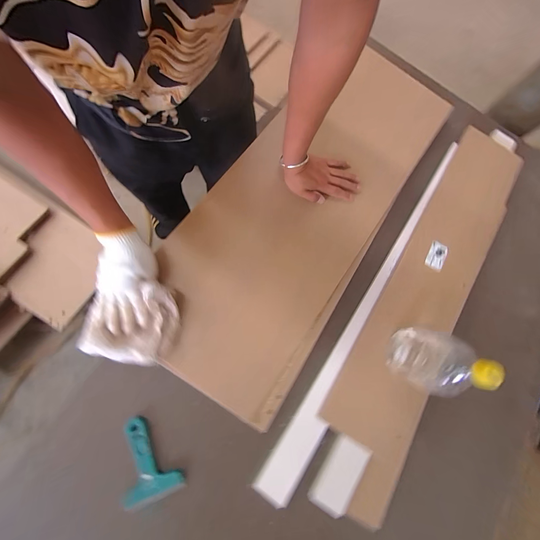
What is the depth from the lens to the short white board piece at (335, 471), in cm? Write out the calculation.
Opposite edges: (356, 442), (323, 510)
True size across the view ≈ 14.2 cm
Apparent size = √((356 − 323)² + (510 − 442)²) = 76 px
Focal length ≈ 250 px
Distance = focal length × true size / apparent size = 250 × 14.2 / 76 = 46.7 cm
